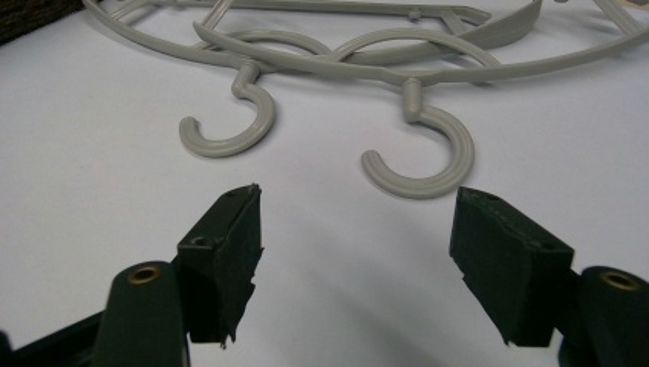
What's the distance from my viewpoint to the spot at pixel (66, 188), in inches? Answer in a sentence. The distance between the lens and the spot at pixel (66, 188) is 7.9 in.
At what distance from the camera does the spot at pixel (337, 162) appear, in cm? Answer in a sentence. Looking through the camera, the spot at pixel (337, 162) is about 19.5 cm away.
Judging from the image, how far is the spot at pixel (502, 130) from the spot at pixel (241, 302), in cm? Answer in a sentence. The spot at pixel (502, 130) and the spot at pixel (241, 302) sit about 18.3 cm from each other.
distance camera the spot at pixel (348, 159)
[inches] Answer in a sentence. The range from the camera to the spot at pixel (348, 159) is 7.7 in.
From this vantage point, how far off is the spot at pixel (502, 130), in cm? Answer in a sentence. The spot at pixel (502, 130) has a depth from the camera of 19.8 cm.
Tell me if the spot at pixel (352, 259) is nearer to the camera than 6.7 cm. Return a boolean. false
